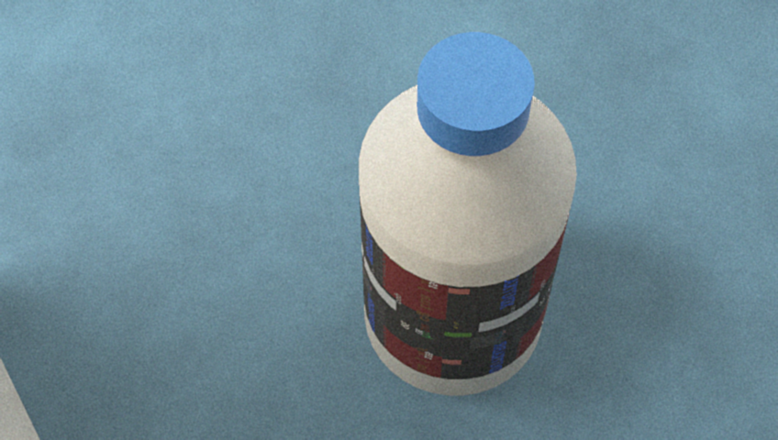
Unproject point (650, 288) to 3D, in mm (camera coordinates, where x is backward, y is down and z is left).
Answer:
(-501, 24, -92)

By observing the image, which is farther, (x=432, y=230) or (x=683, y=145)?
(x=683, y=145)

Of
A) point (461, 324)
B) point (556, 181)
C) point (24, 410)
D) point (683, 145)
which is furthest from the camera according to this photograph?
point (683, 145)

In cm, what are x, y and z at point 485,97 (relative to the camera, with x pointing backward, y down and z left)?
(-36.4, -3.1, -2.5)

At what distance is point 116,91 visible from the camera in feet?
1.768

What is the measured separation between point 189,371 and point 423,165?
14.6 centimetres

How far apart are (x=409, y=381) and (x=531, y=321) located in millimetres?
54

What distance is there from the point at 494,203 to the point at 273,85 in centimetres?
17.9

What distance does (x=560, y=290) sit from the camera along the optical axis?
0.501 metres

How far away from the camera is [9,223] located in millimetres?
513

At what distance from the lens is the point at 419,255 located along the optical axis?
1.294ft

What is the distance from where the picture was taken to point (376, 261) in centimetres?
42.3

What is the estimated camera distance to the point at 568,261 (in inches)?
19.92

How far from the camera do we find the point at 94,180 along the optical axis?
521mm

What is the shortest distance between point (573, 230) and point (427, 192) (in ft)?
0.458

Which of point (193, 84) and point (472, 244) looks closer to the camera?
point (472, 244)

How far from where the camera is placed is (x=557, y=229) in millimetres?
401
